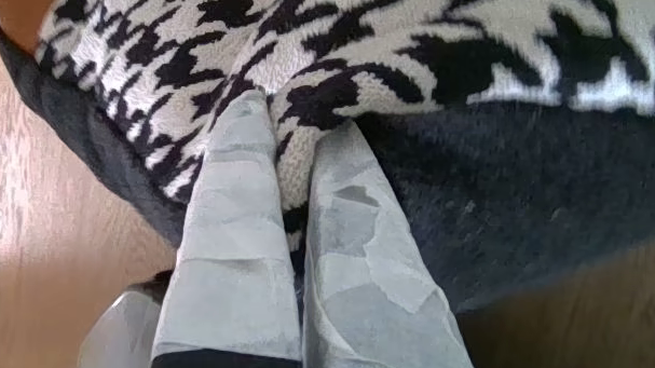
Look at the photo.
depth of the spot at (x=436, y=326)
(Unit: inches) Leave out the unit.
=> 3
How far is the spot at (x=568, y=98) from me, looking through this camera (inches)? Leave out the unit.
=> 5
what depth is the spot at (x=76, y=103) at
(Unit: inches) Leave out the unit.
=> 9
